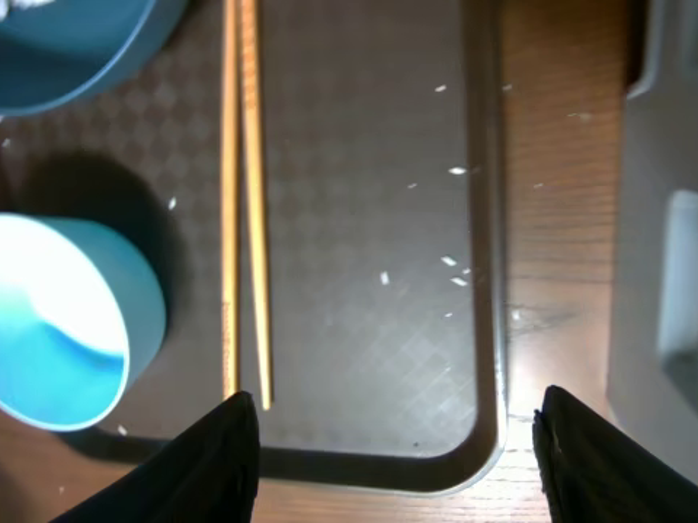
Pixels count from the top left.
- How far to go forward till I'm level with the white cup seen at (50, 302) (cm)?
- 18.1 centimetres.
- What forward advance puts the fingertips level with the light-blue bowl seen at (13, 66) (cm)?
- 18.8 centimetres.
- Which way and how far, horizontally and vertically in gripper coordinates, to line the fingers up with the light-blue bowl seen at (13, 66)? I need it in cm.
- 19.6 centimetres to the left, 6.2 centimetres up.
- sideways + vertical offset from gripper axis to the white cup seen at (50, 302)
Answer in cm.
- 21.3 centimetres to the left, 7.5 centimetres down.
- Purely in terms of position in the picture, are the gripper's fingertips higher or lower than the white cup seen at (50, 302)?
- Lower.
